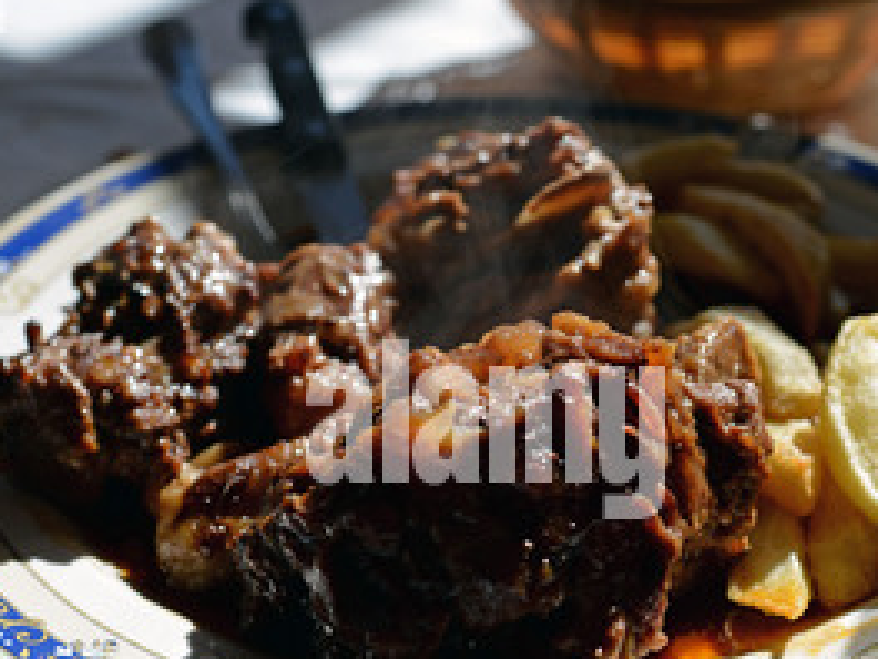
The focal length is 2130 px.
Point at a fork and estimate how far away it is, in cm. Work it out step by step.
Position in the image: (211, 131)
Endpoints: (157, 21), (267, 257)
Apparent size = √((267 - 157)² + (257 - 21)²) = 260 px
Physical size ≈ 7.4 cm
Distance = focal length × physical size / apparent size = 2130 × 7.4 / 260 = 60.6 cm
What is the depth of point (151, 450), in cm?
47.9
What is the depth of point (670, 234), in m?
0.536
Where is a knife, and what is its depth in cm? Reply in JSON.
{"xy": [307, 124], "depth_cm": 58.5}
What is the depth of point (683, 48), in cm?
61.9
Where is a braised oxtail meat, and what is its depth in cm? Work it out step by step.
Position in the image: (510, 507)
Endpoints: (244, 600), (756, 421)
Apparent size = √((756 - 244)² + (600 - 421)²) = 542 px
Physical size ≈ 10.7 cm
Distance = focal length × physical size / apparent size = 2130 × 10.7 / 542 = 42.0 cm
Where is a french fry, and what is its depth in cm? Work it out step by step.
Position in the image: (773, 247)
Endpoints: (700, 184), (826, 311)
Apparent size = √((826 - 700)² + (311 - 184)²) = 179 px
Physical size ≈ 4.4 cm
Distance = focal length × physical size / apparent size = 2130 × 4.4 / 179 = 52.4 cm
